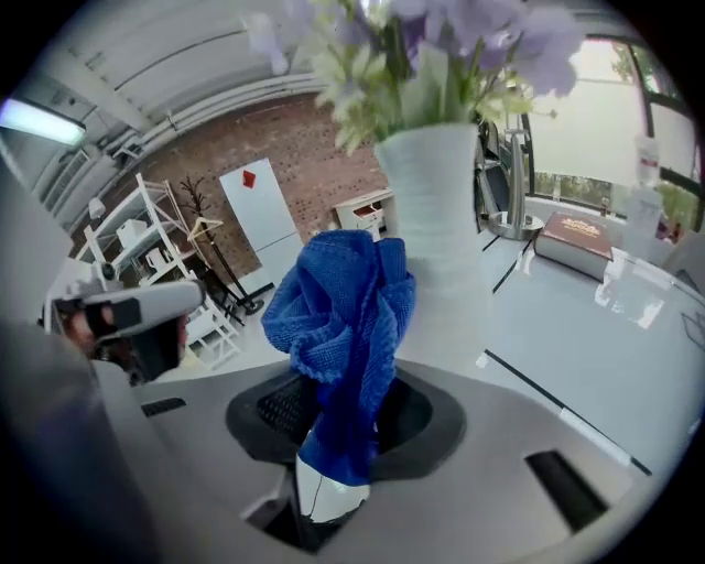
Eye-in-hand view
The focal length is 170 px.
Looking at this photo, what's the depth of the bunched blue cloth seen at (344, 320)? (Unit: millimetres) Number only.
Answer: 84
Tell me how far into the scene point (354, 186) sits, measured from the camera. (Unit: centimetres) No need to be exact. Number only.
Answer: 249
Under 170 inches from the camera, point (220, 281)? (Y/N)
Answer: Y
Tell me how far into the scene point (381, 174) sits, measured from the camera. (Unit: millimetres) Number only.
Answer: 2590
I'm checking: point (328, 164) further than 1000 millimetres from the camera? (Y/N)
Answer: Y
